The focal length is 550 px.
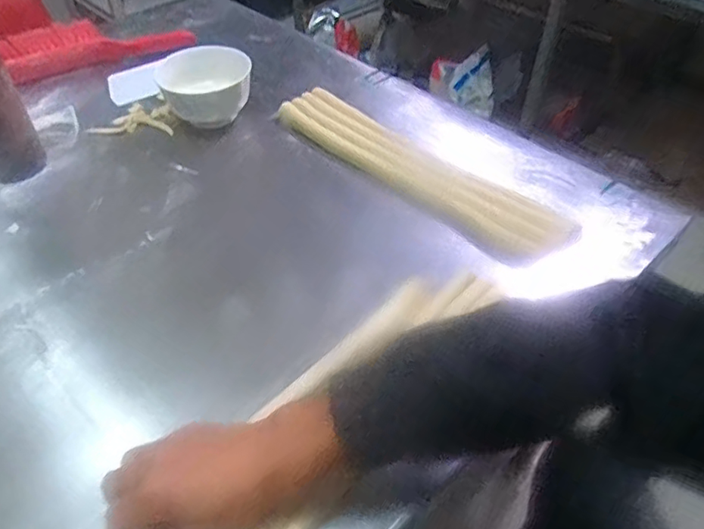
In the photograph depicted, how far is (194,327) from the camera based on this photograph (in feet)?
2.078

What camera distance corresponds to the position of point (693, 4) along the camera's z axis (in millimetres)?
1128

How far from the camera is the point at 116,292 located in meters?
0.608

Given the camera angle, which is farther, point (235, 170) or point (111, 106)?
point (111, 106)

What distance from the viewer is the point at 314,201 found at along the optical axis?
0.701 m

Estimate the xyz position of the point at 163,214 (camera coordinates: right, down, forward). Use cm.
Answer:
(-23.5, -6.2, 68.0)

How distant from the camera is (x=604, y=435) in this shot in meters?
0.370

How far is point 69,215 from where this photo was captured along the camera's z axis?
67.9 centimetres

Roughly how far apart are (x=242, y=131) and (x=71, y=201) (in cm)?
27.6

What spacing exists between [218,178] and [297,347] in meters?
0.254

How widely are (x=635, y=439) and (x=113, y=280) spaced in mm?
526

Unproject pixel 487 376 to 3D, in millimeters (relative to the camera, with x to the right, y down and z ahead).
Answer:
(97, 79, 393)

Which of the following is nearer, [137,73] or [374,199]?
[374,199]

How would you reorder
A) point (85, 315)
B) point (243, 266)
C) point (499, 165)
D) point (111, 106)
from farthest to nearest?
point (499, 165), point (111, 106), point (243, 266), point (85, 315)

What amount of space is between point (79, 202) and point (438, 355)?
533 mm

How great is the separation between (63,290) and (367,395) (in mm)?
392

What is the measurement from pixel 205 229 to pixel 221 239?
0.024 m

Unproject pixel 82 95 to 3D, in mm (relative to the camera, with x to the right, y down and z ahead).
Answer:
(-445, -278, 894)

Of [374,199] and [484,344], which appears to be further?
[374,199]

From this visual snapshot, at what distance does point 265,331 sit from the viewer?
65.7 centimetres

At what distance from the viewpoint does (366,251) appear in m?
0.681

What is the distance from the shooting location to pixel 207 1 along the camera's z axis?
1140 millimetres

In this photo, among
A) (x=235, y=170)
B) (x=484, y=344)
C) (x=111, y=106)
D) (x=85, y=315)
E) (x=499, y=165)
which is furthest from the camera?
(x=499, y=165)
